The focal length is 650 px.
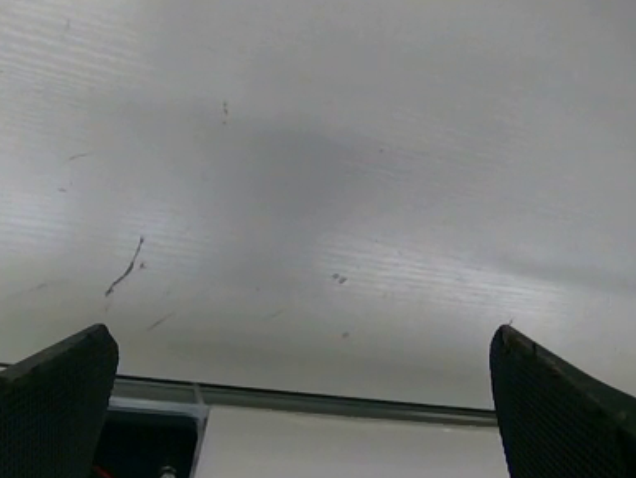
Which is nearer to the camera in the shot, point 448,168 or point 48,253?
point 48,253

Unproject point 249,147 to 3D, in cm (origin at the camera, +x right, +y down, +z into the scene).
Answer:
(-3.7, -4.9, 35.2)

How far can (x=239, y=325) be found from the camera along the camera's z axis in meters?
0.39

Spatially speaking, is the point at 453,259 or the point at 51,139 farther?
the point at 453,259

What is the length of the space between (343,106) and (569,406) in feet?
0.91

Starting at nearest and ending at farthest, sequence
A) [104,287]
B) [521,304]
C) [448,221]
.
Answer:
[104,287], [448,221], [521,304]

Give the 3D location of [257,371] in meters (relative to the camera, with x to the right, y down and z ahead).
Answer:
(-0.038, 0.083, 0.405)

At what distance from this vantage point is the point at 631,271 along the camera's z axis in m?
0.43

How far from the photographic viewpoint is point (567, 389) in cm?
10.1

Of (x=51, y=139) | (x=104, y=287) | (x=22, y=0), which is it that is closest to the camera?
(x=22, y=0)

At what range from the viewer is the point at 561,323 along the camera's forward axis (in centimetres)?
43.8

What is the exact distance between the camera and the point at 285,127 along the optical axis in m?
0.35

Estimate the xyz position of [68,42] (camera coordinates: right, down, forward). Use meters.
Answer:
(-0.120, -0.095, 0.315)

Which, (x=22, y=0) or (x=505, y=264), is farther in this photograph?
(x=505, y=264)

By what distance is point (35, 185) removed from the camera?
33.7 centimetres

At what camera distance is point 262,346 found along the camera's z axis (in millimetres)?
399

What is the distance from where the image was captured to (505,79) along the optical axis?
36.7 centimetres

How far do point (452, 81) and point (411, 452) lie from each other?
0.828ft

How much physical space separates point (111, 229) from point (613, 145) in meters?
0.30

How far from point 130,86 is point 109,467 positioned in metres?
0.23

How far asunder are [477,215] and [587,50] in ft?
0.37

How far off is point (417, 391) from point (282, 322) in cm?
11.1

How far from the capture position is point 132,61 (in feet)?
1.06
